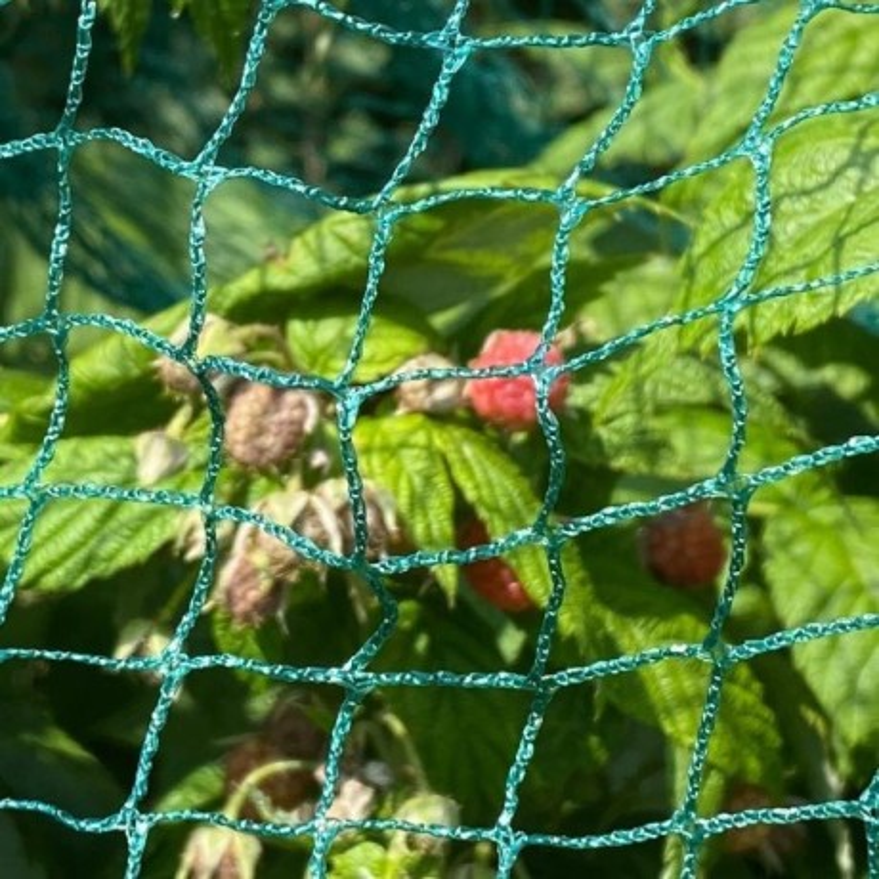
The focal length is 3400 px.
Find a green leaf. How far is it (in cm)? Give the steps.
Position in the image: (415, 251)
Edge pixels: (209, 300), (660, 209)
Span in pixels = √((660 − 209)² + (300 − 209)²) = 460 px
True span ≈ 8.4 cm
Depth = focal length × true span ÷ span in pixels = 3400 × 8.4 ÷ 460 = 62.1 cm
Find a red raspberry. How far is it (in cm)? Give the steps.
Position in the image: (513, 390)
Edge pixels: (505, 428), (522, 331)
Span in pixels = √((522 − 505)² + (428 − 331)²) = 98 px
True span ≈ 1.7 cm
Depth = focal length × true span ÷ span in pixels = 3400 × 1.7 ÷ 98 = 59.0 cm
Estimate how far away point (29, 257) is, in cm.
82.1
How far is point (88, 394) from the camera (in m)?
0.606
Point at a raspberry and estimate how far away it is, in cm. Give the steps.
Position in the image: (274, 750)
Edge pixels: (245, 816), (314, 700)
Span in pixels = √((314 − 245)² + (816 − 700)²) = 135 px
True span ≈ 2.3 cm
Depth = focal length × true span ÷ span in pixels = 3400 × 2.3 ÷ 135 = 57.9 cm
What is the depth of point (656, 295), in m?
0.663
